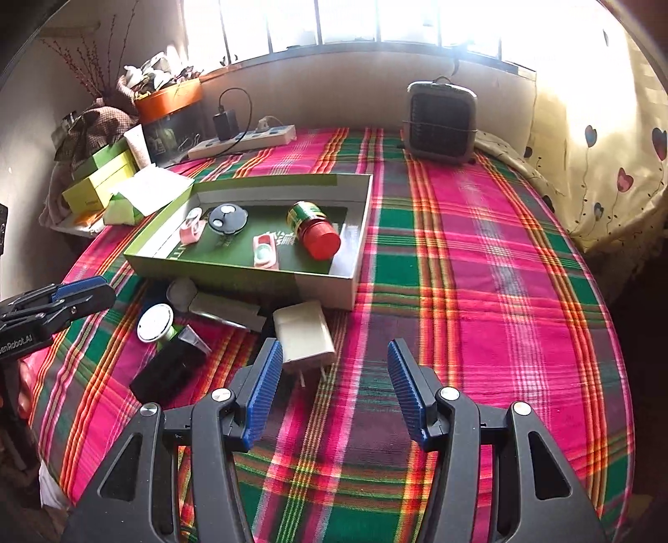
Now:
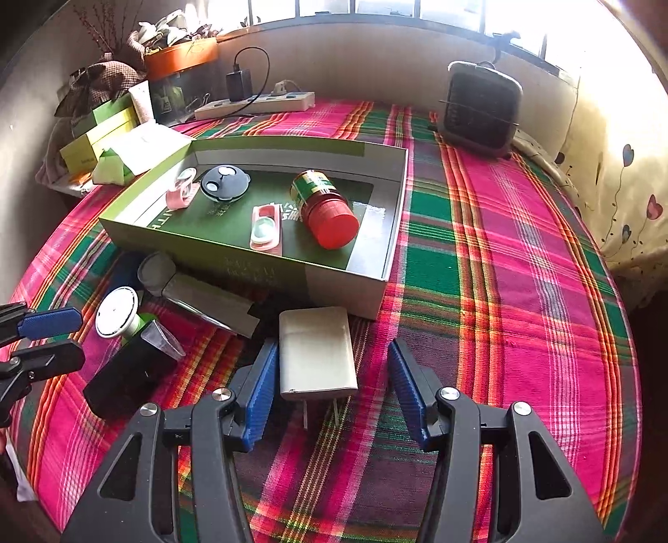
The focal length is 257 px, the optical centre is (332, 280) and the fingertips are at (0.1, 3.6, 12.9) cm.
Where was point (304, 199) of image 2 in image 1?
[298, 225]
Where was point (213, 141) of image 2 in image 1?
[212, 183]
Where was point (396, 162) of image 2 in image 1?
[363, 186]
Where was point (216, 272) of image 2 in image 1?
[229, 288]
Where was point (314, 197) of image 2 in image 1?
[305, 222]
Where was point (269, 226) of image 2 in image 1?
[267, 250]
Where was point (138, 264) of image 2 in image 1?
[165, 288]
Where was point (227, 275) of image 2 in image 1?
[237, 289]
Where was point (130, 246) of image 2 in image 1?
[154, 275]
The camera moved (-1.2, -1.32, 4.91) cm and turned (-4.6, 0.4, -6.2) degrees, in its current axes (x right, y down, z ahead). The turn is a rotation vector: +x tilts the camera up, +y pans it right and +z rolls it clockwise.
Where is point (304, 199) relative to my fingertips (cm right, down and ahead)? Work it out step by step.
Match in image 1: (298, 225)
Lens distortion: small
Without the rotation = (298, 225) rotated by (4.6, -0.4, 6.2) degrees = (303, 199)
Shift in x = 303 - 304 = -1 px, too small to triangulate
Depth by eye ≈ 15.8 cm
Right of the camera = (x - centre x) * depth / focal length = (304 - 332) * 15.8 / 257 = -1.7 cm
Down from the camera = (y - centre y) * depth / focal length = (199 - 280) * 15.8 / 257 = -5.0 cm
From the fingertips = (right, down, depth) - fingertips = (-1.7, -5.0, 15.8) - (0.1, 3.6, 12.9) = (-1.8, -8.6, 2.9) cm
Is that point where the fingertips would close? no
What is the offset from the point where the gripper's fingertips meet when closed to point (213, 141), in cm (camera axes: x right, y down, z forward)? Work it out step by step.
Match in image 1: (212, 183)
Lens distortion: too large to triangulate
Depth by eye ≈ 23.1 cm
Right of the camera ≈ -13.0 cm
Down from the camera ≈ -15.2 cm
From the fingertips = (right, down, depth) - fingertips = (-13.0, -15.2, 23.1) - (0.1, 3.6, 12.9) = (-13.1, -18.8, 10.2) cm
Is that point where the fingertips would close? no
